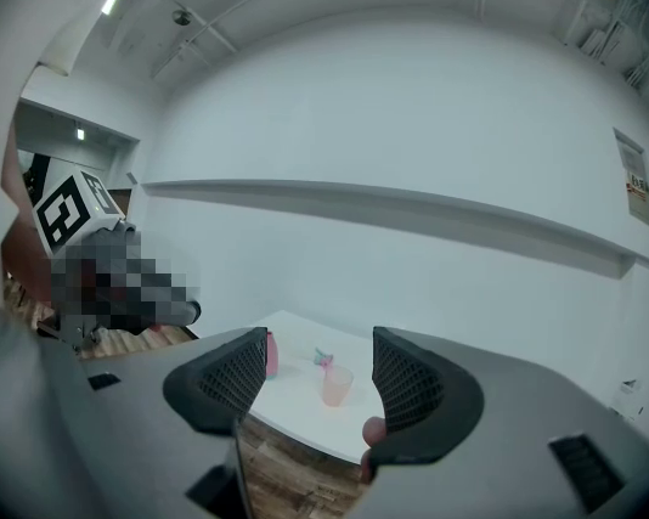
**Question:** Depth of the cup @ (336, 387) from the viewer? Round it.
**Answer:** 45 cm

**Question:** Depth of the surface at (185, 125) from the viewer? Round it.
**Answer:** 145 cm

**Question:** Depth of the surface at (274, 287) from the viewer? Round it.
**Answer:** 114 cm

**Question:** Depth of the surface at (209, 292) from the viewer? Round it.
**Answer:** 141 cm

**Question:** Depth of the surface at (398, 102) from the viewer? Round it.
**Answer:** 70 cm

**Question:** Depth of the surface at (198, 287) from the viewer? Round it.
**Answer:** 148 cm

